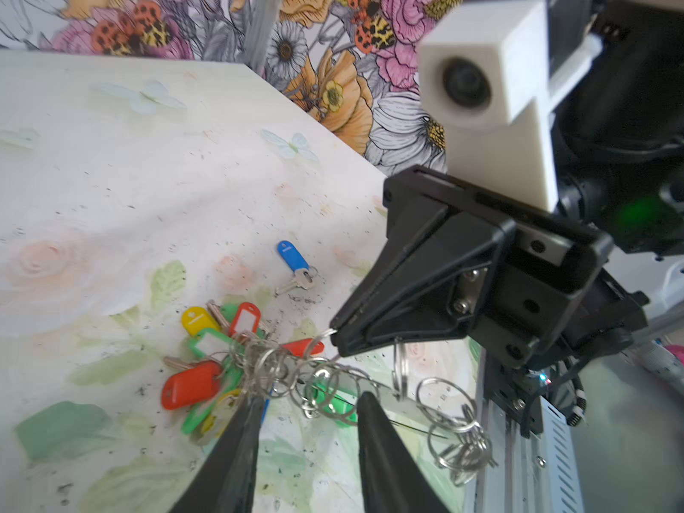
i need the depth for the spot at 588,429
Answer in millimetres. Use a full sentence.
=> The distance between the lens and the spot at 588,429 is 419 mm.
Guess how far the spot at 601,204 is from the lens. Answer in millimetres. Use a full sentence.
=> Relative to the camera, the spot at 601,204 sits at a depth of 192 mm.
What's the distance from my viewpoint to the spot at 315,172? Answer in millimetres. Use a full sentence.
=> Seen from the camera, the spot at 315,172 lies at a depth of 504 mm.
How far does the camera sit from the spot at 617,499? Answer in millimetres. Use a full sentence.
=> Looking through the camera, the spot at 617,499 is about 364 mm away.
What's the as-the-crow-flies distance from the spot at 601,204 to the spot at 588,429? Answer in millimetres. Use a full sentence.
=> distance from the spot at 601,204 to the spot at 588,429 is roughly 365 mm
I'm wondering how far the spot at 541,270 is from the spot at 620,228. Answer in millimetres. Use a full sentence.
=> A string stretched from the spot at 620,228 to the spot at 541,270 would measure 108 mm.
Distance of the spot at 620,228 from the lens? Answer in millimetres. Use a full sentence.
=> Looking through the camera, the spot at 620,228 is about 201 mm away.
